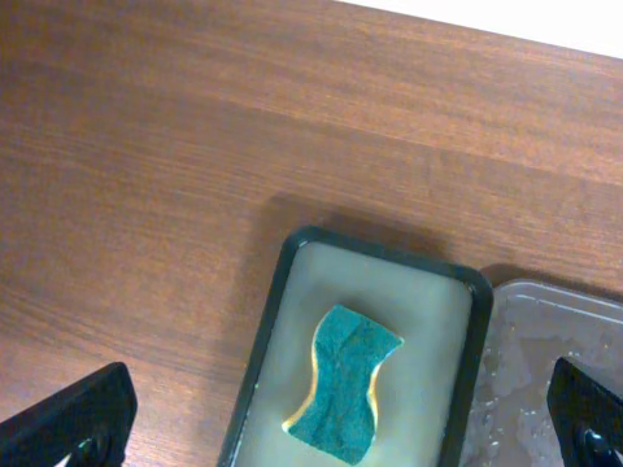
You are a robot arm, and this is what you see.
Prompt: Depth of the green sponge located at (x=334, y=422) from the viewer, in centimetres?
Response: About 34.8 cm.

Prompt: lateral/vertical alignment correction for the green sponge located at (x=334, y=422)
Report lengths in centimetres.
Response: 0.9 cm left, 22.1 cm down.

